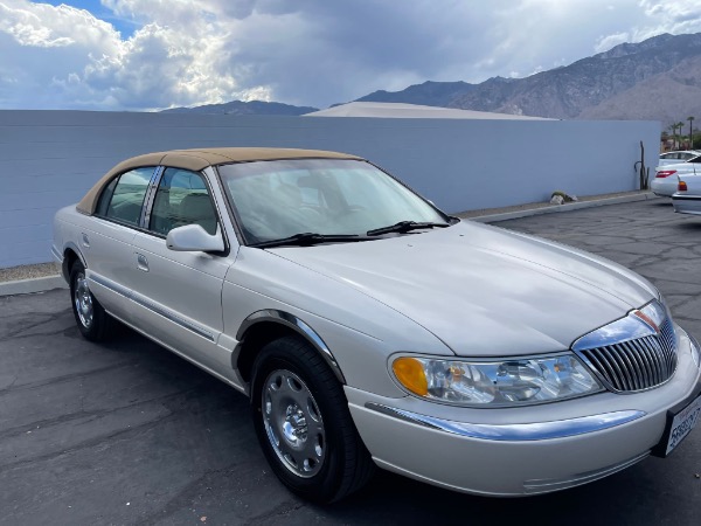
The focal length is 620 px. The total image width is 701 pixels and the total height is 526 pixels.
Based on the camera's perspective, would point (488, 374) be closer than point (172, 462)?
Yes

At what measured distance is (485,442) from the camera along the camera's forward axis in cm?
223

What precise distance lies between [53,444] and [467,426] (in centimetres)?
258

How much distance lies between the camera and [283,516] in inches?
112

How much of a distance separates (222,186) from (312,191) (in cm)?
54

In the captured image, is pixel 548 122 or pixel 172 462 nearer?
pixel 172 462

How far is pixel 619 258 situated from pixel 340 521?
6890 mm

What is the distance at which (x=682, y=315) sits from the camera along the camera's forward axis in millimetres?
5707

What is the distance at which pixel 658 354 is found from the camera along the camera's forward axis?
2660 mm

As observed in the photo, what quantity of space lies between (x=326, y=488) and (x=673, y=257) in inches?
291

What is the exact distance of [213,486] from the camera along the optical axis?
3121mm

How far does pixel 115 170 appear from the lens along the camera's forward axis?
5.15m

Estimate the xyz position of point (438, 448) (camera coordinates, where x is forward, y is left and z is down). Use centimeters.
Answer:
(232, -33, 69)

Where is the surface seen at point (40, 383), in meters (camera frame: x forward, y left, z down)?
(4.54, 2.25, 0.88)

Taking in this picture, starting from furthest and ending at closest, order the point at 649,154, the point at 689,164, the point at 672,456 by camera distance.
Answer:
the point at 649,154 > the point at 689,164 > the point at 672,456

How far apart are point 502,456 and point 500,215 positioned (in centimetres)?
1161

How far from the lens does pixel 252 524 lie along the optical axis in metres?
2.80

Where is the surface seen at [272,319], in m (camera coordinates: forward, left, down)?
(2.92, 0.36, 0.26)

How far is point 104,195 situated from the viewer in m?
5.09

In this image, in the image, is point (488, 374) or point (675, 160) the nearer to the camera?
point (488, 374)

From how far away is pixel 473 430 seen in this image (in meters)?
2.26

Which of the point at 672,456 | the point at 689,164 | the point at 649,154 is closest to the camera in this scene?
the point at 672,456

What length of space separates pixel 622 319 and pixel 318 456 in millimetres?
1458
